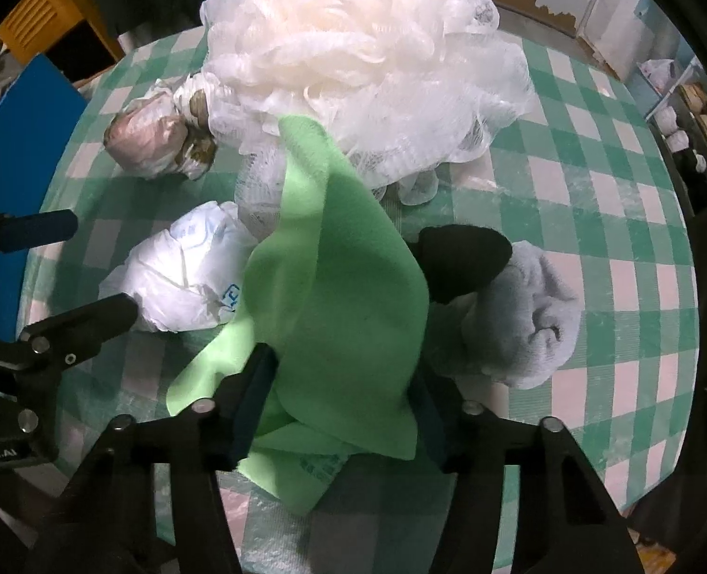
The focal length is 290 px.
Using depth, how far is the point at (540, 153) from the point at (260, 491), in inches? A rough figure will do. My estimate is 10 in.
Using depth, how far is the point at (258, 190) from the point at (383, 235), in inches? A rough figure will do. My estimate is 3 in.
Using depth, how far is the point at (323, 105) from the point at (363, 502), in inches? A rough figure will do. My estimate is 6 in.
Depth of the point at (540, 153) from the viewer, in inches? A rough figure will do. Roughly 6 in from the viewpoint.
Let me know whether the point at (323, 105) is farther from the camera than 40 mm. yes
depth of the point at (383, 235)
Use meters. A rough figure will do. The camera is 0.07 m from the point at (383, 235).
